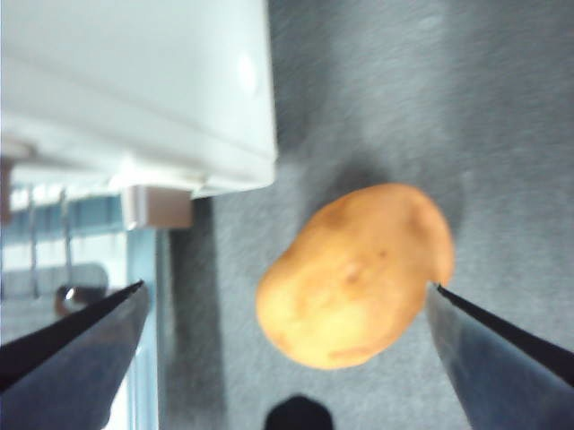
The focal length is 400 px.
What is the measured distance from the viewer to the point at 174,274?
0.25m

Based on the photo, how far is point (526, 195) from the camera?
18.4cm

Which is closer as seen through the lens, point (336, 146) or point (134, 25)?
point (134, 25)

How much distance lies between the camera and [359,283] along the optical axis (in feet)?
0.51

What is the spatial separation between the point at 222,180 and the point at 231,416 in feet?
0.48

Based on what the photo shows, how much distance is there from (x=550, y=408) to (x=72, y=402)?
101 millimetres

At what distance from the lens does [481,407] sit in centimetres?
10.4

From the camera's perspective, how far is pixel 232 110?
0.16m

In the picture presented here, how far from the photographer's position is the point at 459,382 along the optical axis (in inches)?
4.47

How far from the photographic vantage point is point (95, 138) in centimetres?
9.9

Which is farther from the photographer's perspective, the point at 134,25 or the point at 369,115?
the point at 369,115

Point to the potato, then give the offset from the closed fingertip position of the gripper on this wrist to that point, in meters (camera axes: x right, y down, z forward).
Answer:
[354, 273], offset (0.024, -0.003, 0.023)

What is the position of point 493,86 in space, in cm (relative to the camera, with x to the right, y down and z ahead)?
(9.4, -6.0, 19.1)

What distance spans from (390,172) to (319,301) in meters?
0.08

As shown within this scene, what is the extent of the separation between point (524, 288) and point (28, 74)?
0.647ft

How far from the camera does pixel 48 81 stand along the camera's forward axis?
0.08 m

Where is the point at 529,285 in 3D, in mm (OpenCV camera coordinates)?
(106, 32, 183)

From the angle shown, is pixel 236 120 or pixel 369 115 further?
pixel 369 115
